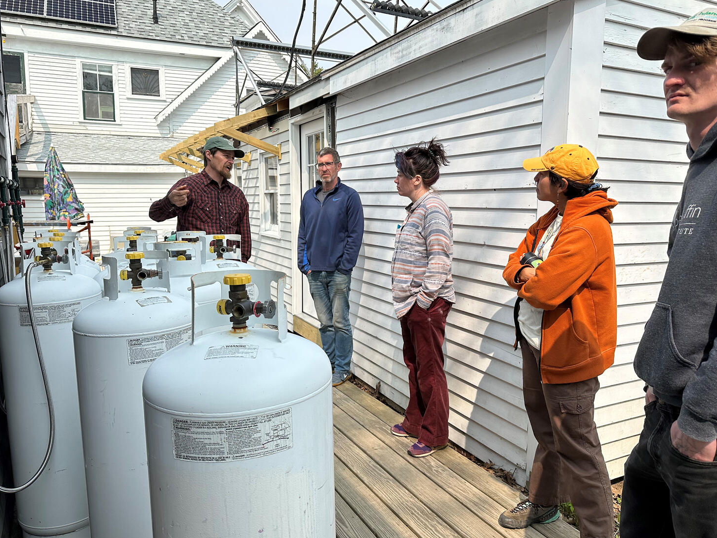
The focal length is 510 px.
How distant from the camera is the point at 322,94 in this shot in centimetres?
557

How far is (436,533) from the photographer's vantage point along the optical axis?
2745 mm

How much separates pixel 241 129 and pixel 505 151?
691cm

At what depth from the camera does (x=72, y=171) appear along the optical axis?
543 inches

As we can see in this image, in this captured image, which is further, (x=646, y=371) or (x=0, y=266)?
(x=0, y=266)

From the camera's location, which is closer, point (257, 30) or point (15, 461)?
point (15, 461)

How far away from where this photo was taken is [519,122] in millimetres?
3095

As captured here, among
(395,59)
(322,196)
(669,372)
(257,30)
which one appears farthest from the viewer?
(257,30)

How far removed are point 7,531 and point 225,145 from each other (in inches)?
123

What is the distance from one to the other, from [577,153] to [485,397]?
1848 mm

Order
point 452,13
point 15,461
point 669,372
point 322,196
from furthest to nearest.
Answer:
point 322,196 > point 452,13 > point 15,461 > point 669,372

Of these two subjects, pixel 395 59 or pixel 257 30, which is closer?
pixel 395 59

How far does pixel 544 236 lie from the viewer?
2.56 metres

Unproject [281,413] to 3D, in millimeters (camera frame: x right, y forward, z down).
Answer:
(-218, 1437, 408)

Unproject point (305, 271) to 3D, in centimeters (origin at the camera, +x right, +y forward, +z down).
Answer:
(-53, 513, 2)

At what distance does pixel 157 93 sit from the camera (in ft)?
51.5

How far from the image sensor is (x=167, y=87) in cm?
1579

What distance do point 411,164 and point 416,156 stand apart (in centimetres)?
7

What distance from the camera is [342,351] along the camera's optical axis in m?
5.11

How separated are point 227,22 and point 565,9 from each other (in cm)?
1697

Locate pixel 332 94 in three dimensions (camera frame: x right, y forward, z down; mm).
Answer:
(-275, 5396, -1864)

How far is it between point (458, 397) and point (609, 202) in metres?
1.97

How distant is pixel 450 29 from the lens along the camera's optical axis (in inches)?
136
